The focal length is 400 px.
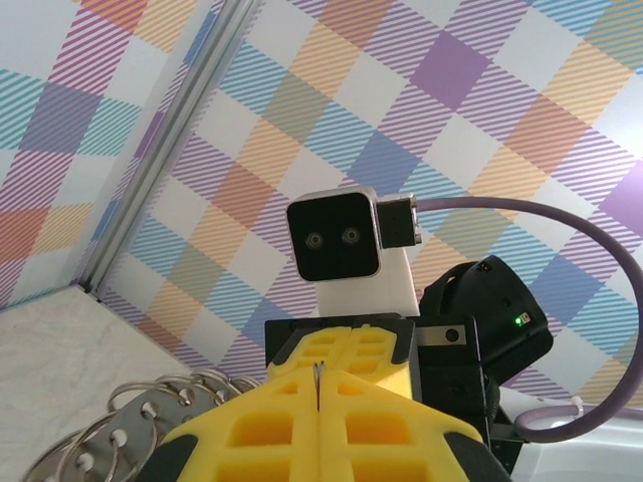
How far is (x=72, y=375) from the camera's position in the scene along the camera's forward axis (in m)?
0.547

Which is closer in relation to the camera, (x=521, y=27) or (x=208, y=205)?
(x=521, y=27)

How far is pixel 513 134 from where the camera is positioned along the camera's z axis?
23.81 inches

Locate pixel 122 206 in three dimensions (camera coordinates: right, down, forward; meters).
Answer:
(-0.349, -0.065, 0.707)

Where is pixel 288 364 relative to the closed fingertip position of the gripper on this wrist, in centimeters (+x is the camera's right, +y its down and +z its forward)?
(-1.0, 0.8, 4.7)

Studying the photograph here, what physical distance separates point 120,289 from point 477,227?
67.4 cm

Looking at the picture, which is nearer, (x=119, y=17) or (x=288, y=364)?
(x=288, y=364)

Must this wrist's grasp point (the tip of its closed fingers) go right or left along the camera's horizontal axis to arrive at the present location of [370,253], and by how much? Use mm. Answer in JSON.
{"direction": "right", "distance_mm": 25}

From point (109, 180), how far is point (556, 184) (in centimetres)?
71.2

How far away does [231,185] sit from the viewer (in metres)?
0.700

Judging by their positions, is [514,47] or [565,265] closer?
[514,47]

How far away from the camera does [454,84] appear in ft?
1.991

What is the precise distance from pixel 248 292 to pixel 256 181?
0.672ft

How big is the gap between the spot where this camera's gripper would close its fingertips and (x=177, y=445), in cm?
3.9

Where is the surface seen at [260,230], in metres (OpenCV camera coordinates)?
(-0.098, -0.021, 0.705)

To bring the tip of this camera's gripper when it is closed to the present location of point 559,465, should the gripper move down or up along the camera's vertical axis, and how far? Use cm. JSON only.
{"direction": "down", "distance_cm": 11.7}

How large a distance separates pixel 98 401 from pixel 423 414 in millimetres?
592

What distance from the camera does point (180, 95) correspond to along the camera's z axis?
25.76 inches

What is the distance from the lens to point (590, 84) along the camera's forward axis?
574 mm

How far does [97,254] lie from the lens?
2.402 ft

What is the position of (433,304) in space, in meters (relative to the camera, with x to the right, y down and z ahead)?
(0.076, 0.040, 0.253)

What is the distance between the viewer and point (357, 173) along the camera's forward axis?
65.9 centimetres

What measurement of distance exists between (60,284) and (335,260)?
690 mm

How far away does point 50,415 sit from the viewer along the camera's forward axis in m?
0.480

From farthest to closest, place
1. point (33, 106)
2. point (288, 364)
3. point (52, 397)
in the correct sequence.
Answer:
point (52, 397) > point (33, 106) > point (288, 364)

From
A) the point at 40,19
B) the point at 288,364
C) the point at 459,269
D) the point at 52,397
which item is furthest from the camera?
the point at 52,397

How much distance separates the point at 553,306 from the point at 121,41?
0.742 meters
